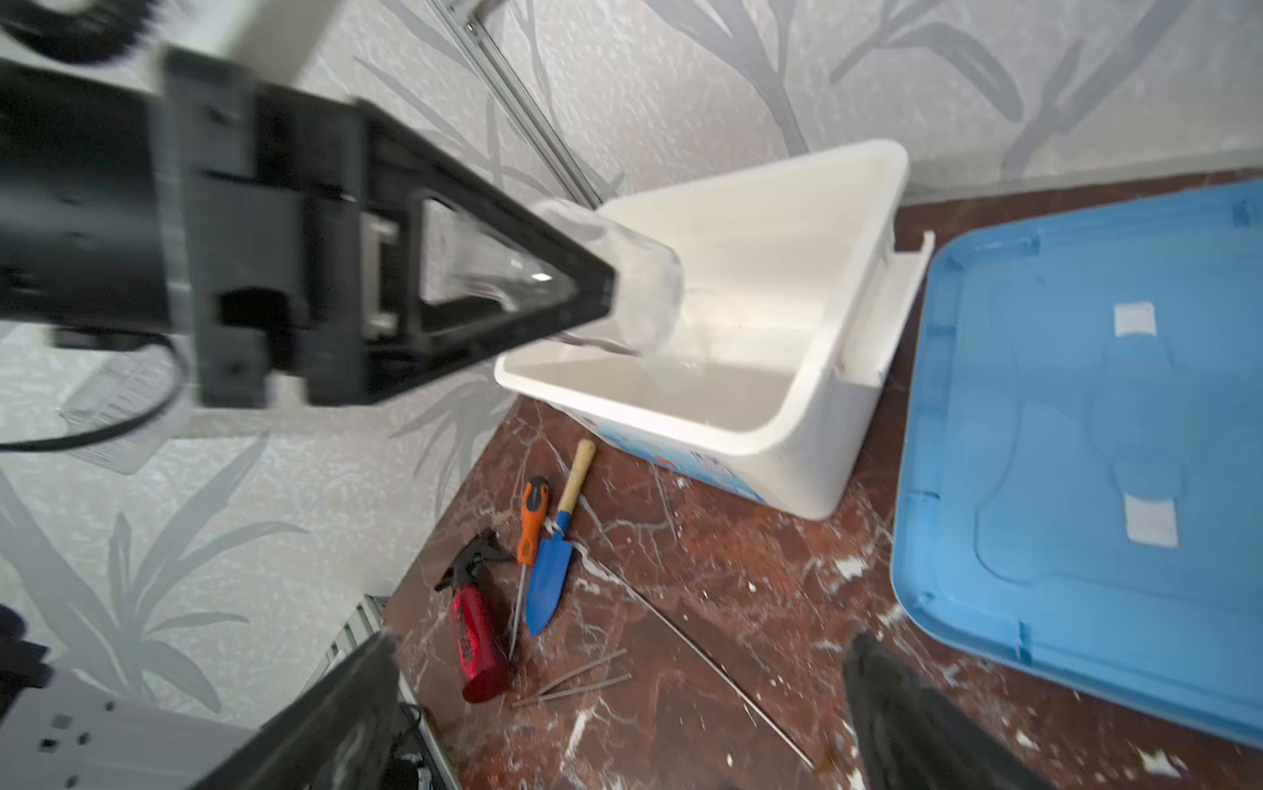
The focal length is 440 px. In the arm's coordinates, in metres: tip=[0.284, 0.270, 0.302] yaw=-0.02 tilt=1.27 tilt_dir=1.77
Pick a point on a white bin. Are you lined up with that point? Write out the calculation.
White bin: pixel (800, 294)
Where the gripper would land if lowered vertically: (878, 762)
Error right in the image ≈ 0.065 m (measured parallel to the ground, though from here the point appears left of the landing spot)
Error up in the image ≈ 0.338 m
Image right, in the arm's axes = (cos(yaw), sin(yaw)) = (cos(-0.02), sin(-0.02)) = (1.000, -0.020)
Image up, in the arm's axes = (-sin(yaw), cos(yaw)) = (0.020, 1.000)
Move = error right * image right + error up * image up = 0.065 * (1.000, -0.020) + 0.338 * (0.020, 1.000) = (0.072, 0.337) m
Target = tip + move = (0.284, 0.270) + (0.072, 0.337) = (0.356, 0.607) m
Length of the move = sqrt(0.072^2 + 0.337^2) = 0.345 m
Lined up (within 0.02 m)? 0.345 >= 0.02, so no
